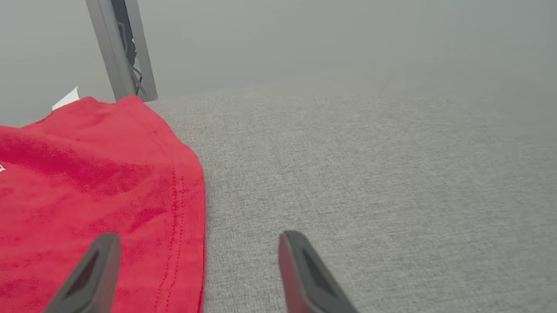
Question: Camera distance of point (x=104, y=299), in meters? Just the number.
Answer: 0.079

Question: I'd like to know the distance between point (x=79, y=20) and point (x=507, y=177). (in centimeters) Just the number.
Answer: 56.2

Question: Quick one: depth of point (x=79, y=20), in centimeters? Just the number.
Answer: 55.7

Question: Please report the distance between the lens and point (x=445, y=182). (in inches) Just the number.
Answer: 9.3

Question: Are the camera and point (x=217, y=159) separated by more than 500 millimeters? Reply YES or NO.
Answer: NO

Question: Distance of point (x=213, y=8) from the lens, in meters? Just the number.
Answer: 0.608

